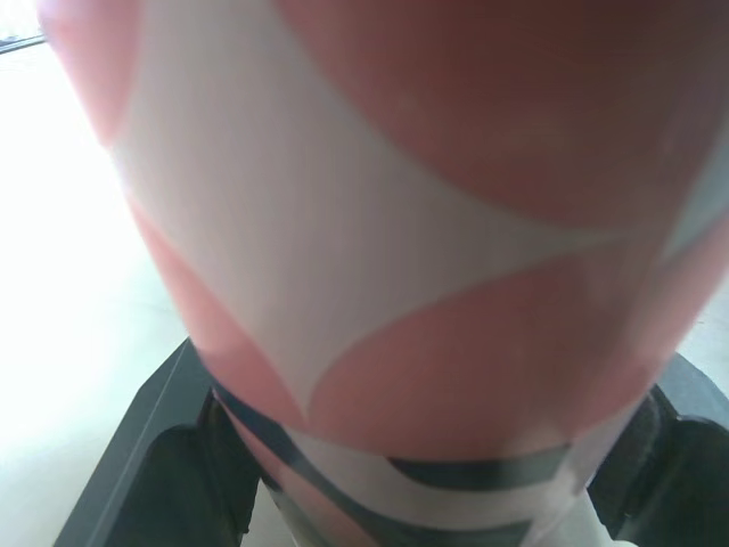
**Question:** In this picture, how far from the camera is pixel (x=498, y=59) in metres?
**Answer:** approximately 0.036 m

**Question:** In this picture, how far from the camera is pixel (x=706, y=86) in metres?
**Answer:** approximately 0.039 m

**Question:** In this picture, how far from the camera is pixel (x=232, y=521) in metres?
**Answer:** approximately 0.068 m

